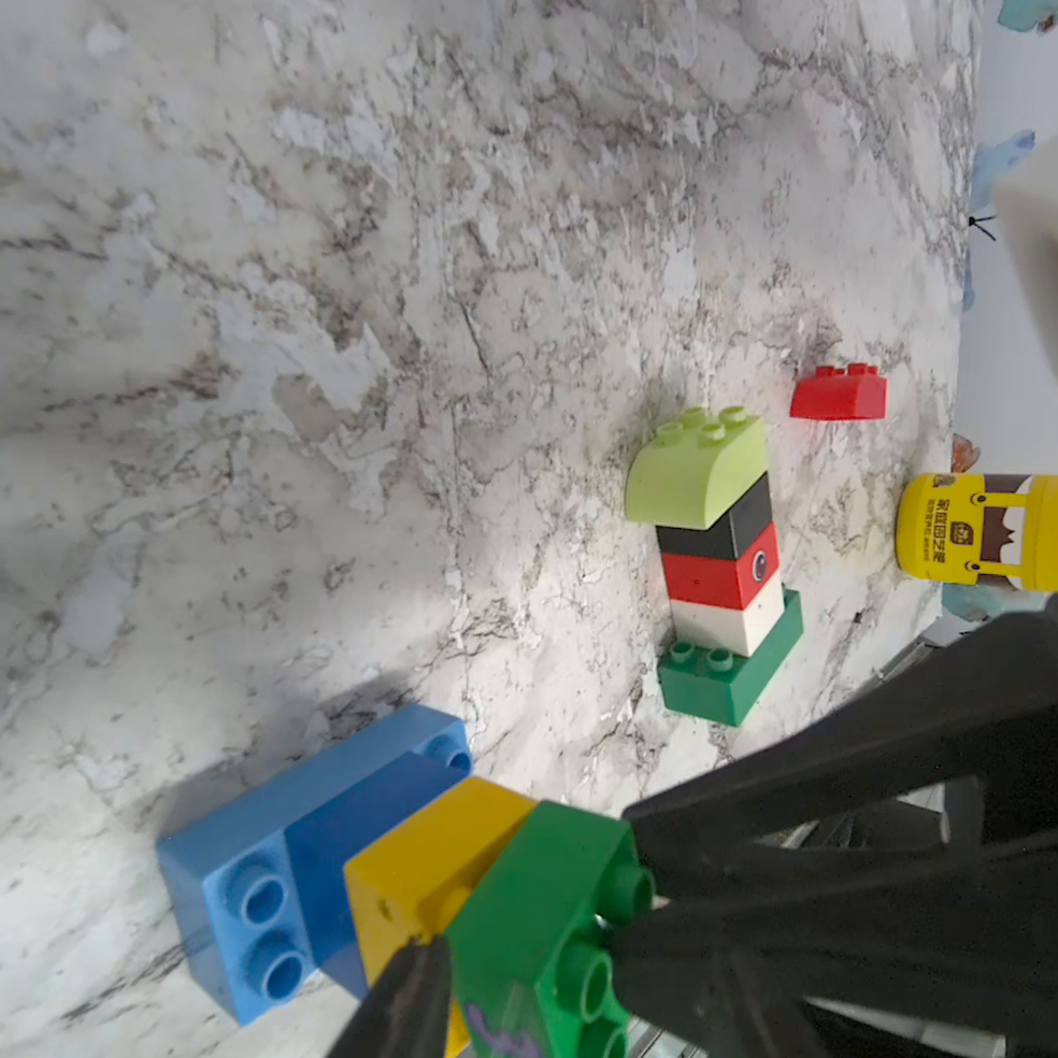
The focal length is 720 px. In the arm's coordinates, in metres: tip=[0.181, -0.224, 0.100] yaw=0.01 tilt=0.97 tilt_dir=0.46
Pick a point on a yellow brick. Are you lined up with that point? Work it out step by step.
Yellow brick: pixel (415, 873)
Where the gripper would land, going straight down: (385, 881)
Gap right in the image ~ 0.003 m
Gap up in the image ~ 0.001 m
Image right, in the arm's axes = (cos(yaw), sin(yaw)) = (cos(0.01), sin(0.01)) = (1.000, 0.010)
Image up, in the arm's axes = (-sin(yaw), cos(yaw)) = (-0.010, 1.000)
Move = gap right * image right + gap up * image up = 0.003 * (1.000, 0.010) + 0.001 * (-0.010, 1.000) = (0.003, 0.001) m
Target = tip + move = (0.181, -0.224) + (0.003, 0.001) = (0.184, -0.223) m
Length of the move = sqrt(0.003**2 + 0.001**2) = 0.003 m
Lined up (within 0.02 m)? 0.003 < 0.02, so yes
